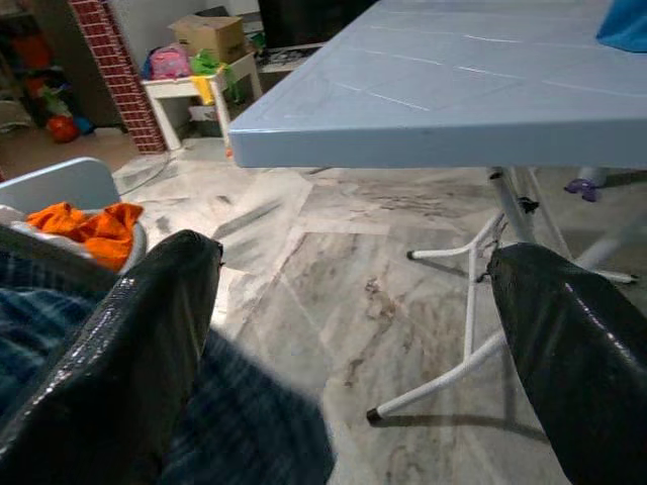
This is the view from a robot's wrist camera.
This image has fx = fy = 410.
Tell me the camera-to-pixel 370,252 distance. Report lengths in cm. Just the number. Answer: 129.3
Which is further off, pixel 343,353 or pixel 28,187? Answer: pixel 343,353
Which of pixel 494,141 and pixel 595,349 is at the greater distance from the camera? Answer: pixel 494,141
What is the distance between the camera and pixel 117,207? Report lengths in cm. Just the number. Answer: 57.0
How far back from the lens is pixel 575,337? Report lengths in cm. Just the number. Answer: 6.9
